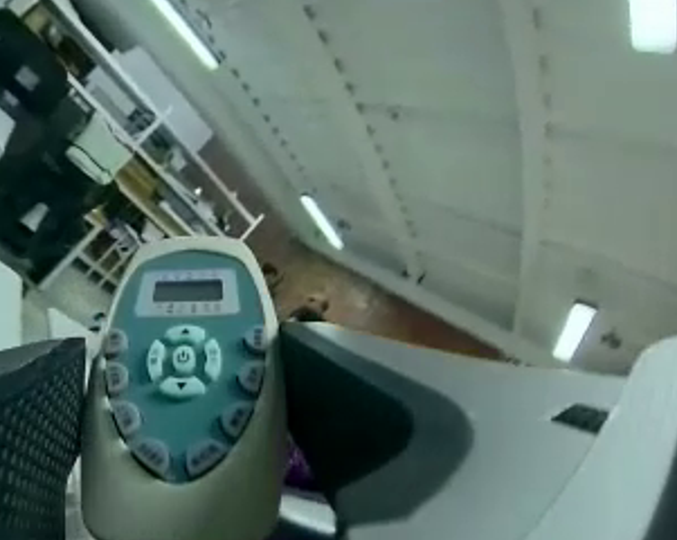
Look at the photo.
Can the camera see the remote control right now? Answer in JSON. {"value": true}
